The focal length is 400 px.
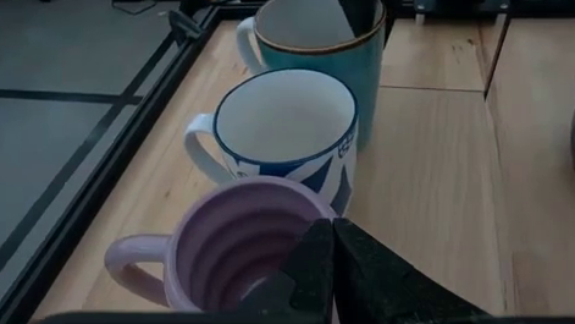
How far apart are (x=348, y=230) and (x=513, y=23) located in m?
0.56

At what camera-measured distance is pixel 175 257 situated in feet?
0.54

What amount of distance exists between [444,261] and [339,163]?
131mm

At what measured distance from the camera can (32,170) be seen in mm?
1790

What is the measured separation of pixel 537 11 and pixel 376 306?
0.61 metres

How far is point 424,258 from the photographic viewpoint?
0.27m

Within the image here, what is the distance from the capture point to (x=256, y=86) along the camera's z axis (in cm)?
24.7

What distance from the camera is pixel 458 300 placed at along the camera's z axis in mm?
62

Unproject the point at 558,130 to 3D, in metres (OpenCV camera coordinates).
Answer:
(0.277, -0.032, 0.392)

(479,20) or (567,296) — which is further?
(479,20)

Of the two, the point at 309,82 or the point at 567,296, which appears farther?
the point at 567,296

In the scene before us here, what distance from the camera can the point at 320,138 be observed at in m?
0.21

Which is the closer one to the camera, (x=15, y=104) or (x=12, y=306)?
(x=12, y=306)

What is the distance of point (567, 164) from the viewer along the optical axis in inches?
14.28

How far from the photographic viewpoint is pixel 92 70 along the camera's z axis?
7.637 feet

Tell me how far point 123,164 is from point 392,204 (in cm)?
29.4

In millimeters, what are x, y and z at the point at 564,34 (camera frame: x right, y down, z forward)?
(359, -165, 498)
